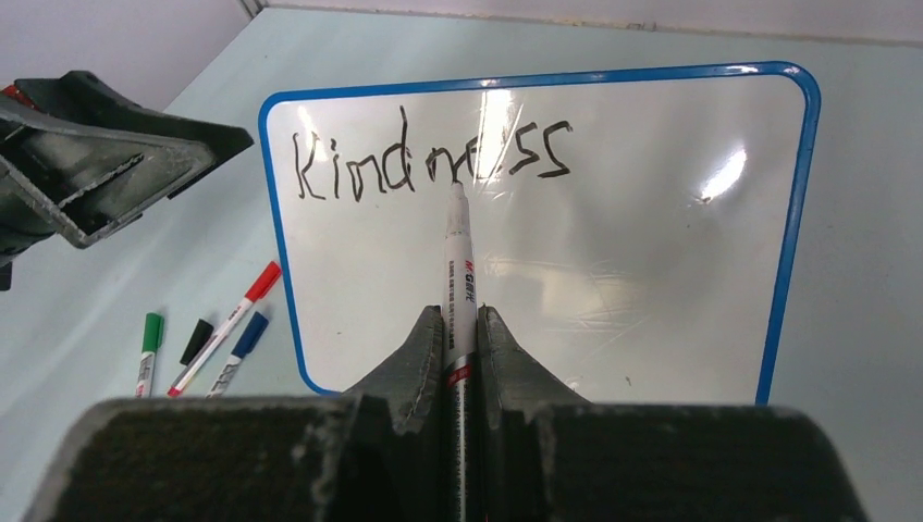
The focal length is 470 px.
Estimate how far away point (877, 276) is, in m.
0.320
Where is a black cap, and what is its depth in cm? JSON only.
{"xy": [202, 326], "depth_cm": 42.2}
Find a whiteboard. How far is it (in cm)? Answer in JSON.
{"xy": [629, 171], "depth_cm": 23.9}
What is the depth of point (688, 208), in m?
0.235
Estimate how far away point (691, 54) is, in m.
0.469
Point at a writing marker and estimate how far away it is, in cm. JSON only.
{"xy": [255, 296], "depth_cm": 43.0}
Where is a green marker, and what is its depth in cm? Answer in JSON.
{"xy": [151, 321], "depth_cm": 43.8}
